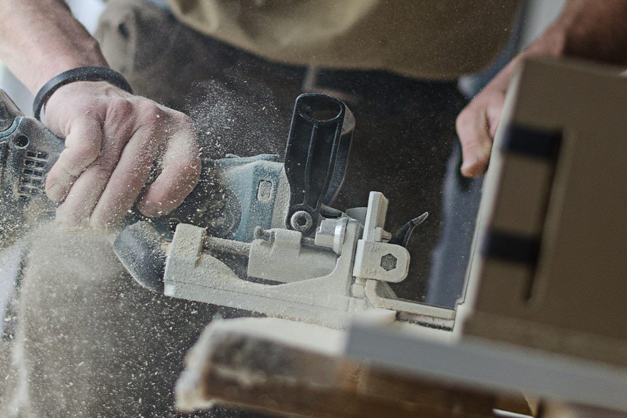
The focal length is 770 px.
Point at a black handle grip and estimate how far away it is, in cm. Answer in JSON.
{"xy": [316, 156], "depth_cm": 48.2}
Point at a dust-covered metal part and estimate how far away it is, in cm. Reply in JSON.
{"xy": [299, 272], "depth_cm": 47.0}
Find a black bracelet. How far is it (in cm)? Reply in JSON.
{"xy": [78, 78], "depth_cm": 51.7}
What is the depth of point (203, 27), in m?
0.531
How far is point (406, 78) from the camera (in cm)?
52.3
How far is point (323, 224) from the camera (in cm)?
46.7
